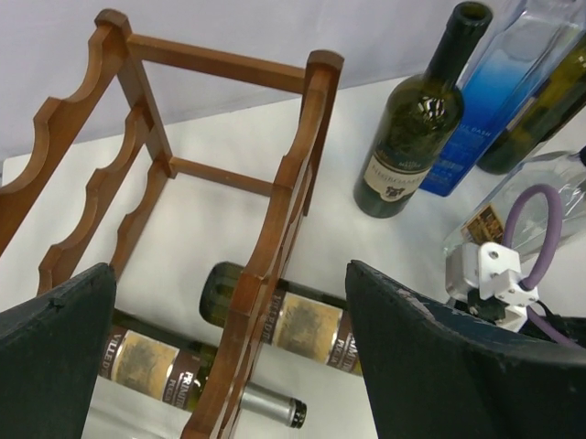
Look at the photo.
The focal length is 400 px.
If a zoomed-in crop is centered on the blue bottle located at [544, 25] and I want it on the green wine bottle located at [158, 363] instead, which way do I slide the crop, left or right? -> left
Scrolling through this picture from its upper end, which of the blue bottle located at [544, 25] or the green wine bottle located at [158, 363] do you come across first? -> the blue bottle
Hit the blue bottle located at [544, 25] from its left side, as seen in the image: would it move toward the picture's middle? -> no
To bring the green wine bottle located at [158, 363] and the gripper together by moving only the gripper, which way should it go in the camera view: right or left? -> left
